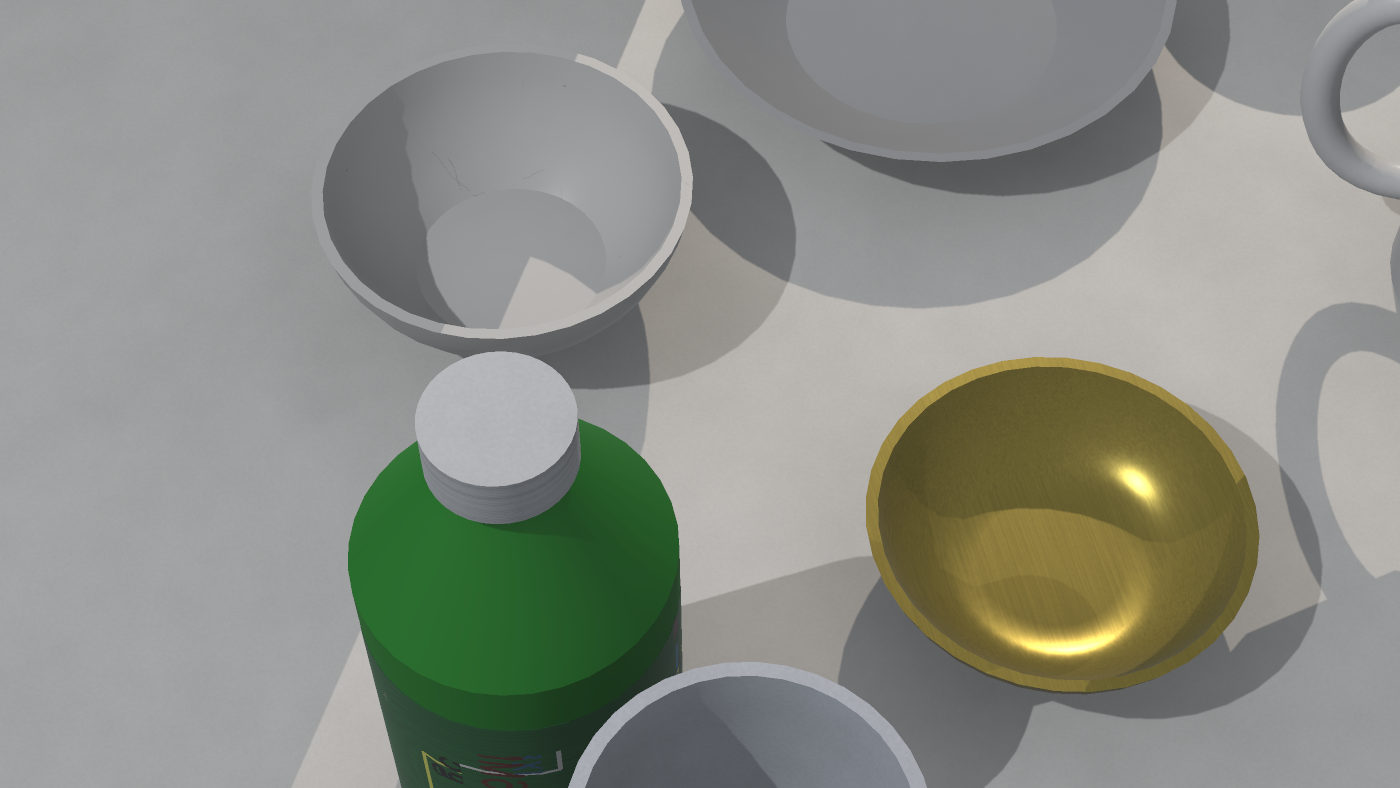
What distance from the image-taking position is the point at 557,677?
44.8 centimetres

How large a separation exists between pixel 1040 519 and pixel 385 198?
19.7 cm

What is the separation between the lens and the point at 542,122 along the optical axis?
647mm

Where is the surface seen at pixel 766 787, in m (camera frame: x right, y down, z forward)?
(0.013, 0.080, 0.473)

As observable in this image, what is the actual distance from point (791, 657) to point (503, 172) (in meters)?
0.168

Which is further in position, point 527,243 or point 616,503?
point 527,243

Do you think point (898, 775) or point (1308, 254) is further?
point (1308, 254)

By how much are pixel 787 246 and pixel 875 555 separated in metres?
0.118

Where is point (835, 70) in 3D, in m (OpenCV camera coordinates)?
(0.039, -0.094, 0.676)

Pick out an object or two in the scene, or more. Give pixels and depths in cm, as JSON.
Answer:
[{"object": "bottle", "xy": [511, 580], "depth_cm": 43.9}]

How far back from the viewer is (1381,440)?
1.993ft

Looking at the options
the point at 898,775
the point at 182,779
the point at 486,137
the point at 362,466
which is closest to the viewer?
the point at 898,775

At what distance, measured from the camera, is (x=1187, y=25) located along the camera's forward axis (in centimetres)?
69.1

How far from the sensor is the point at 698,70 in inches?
26.84

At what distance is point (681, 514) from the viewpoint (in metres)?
0.595

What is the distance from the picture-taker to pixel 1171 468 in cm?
58.7

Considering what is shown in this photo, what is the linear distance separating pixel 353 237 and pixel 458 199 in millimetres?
39

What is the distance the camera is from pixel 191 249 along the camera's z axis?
64.5cm
